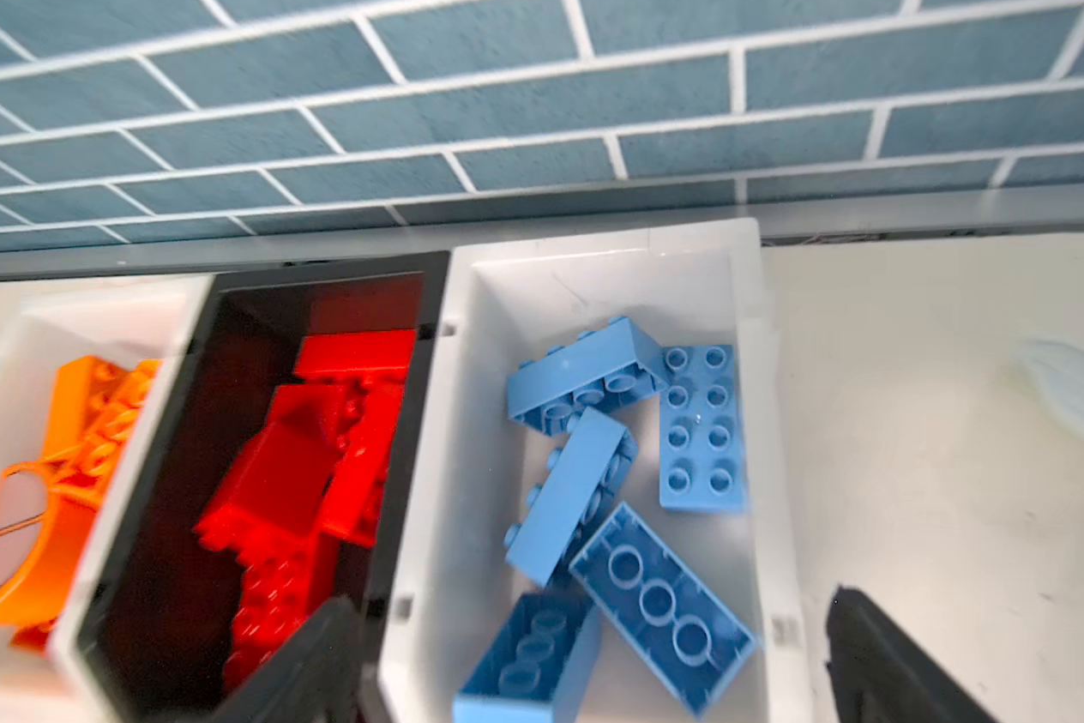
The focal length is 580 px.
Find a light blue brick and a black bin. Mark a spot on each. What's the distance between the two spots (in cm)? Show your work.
Light blue brick: at (589, 464), depth ≈ 23.3 cm
Black bin: at (154, 639), depth ≈ 22.3 cm
Difference in the image plane ≈ 18.0 cm
Depth difference = 23.3 − 22.3 = 1.0 cm
Straight-line distance = √(difference in the image plane² + depth difference²) = √(18.0² + 1.0²) = 18.0 cm
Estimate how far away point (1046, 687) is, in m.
0.197
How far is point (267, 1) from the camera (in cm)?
24.6
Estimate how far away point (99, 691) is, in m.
0.211
